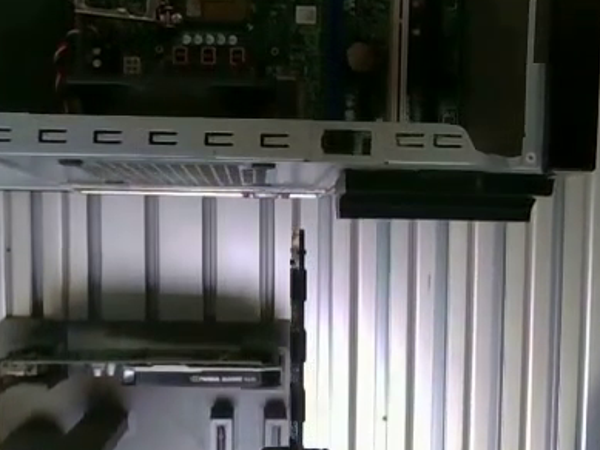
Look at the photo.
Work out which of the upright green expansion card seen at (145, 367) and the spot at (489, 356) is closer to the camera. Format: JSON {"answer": "upright green expansion card seen at (145, 367)"}
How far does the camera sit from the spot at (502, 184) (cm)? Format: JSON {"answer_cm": 26.9}
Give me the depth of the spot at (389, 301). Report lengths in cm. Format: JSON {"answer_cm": 41.5}
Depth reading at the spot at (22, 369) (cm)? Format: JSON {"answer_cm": 32.0}
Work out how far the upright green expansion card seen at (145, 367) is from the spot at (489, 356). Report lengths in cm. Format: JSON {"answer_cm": 23.5}
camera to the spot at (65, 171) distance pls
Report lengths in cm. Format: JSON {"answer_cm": 28.7}
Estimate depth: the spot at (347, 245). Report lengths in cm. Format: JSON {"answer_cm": 41.4}
